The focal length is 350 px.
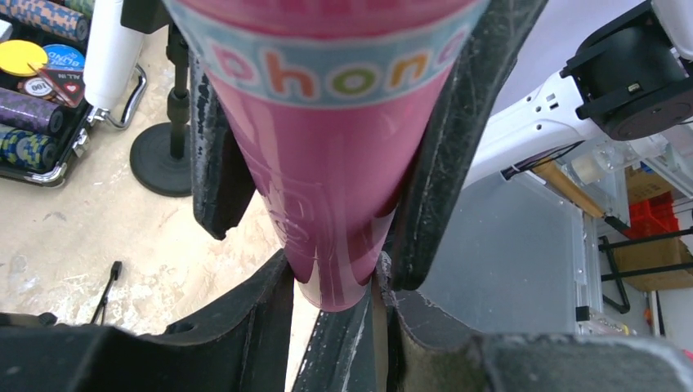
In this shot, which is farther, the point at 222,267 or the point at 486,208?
the point at 486,208

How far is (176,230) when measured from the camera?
446mm

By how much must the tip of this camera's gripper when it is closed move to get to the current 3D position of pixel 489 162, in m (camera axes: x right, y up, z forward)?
(0.163, 0.065, 0.247)

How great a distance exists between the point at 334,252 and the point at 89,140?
0.489 m

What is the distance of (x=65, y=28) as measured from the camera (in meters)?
0.445

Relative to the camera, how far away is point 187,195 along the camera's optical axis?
46.7 cm

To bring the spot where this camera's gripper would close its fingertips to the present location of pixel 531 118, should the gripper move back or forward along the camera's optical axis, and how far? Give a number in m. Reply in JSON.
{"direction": "forward", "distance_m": 0.208}

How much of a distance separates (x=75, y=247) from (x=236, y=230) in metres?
0.178

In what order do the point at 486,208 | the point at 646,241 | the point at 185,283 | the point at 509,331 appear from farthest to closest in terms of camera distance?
the point at 646,241 → the point at 486,208 → the point at 509,331 → the point at 185,283

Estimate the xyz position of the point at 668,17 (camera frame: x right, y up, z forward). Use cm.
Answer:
(22.4, 12.8, 24.6)

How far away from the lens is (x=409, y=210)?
6.6 centimetres

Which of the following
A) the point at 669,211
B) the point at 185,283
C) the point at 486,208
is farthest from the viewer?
the point at 669,211

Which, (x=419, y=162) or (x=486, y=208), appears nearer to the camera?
(x=419, y=162)

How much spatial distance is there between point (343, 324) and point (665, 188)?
2633 mm

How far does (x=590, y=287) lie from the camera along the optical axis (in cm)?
76.4

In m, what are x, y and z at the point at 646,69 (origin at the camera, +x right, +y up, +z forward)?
(0.241, 0.106, 0.284)

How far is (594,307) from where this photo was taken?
0.744 metres

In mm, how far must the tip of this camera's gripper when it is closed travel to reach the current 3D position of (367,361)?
389

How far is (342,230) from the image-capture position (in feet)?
0.257

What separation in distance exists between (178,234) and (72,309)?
0.427ft

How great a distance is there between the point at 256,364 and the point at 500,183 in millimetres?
771

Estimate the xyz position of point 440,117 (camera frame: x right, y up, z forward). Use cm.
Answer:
(1.5, 1.4, 5.8)

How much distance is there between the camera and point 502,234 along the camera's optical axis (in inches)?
27.72

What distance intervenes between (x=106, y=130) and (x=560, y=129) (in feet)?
1.770

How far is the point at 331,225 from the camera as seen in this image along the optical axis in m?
0.076

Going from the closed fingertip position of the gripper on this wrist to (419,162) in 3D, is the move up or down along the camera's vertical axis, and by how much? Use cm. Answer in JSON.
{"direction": "up", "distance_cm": 3.1}

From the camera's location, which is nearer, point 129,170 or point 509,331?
point 129,170
